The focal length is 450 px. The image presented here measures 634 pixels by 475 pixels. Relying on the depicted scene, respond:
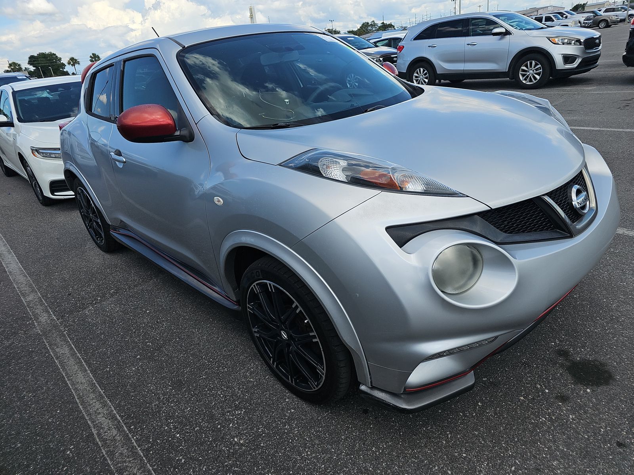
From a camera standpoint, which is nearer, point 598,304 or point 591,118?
point 598,304

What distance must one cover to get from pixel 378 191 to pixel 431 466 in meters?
1.09

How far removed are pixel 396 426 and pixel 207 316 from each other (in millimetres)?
1475

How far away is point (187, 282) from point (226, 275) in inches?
19.3

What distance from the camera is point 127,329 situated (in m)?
2.95

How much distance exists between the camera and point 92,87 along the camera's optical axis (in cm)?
374

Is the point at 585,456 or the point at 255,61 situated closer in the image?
the point at 585,456

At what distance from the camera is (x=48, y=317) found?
10.5ft

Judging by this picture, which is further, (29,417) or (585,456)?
(29,417)

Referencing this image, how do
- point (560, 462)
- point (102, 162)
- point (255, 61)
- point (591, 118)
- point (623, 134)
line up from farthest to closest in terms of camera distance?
point (591, 118), point (623, 134), point (102, 162), point (255, 61), point (560, 462)

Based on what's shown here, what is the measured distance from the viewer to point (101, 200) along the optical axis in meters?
3.56

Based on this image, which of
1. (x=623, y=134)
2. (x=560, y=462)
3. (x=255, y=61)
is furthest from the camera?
(x=623, y=134)

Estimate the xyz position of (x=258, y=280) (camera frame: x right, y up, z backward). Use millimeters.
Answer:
(-260, -193, -2033)

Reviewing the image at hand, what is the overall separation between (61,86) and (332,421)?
6684 millimetres

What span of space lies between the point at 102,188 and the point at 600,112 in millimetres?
7157

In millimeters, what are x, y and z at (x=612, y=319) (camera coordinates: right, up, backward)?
(1585, -442, -2438)

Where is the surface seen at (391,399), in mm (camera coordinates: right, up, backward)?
(279, -610, -1705)

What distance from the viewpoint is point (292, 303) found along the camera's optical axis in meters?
1.95

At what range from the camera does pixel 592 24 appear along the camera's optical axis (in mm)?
40781

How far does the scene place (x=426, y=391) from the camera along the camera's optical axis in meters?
1.69

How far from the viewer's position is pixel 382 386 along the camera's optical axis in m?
1.72

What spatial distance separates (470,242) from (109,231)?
3.30 metres

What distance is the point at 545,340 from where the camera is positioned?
7.70 feet
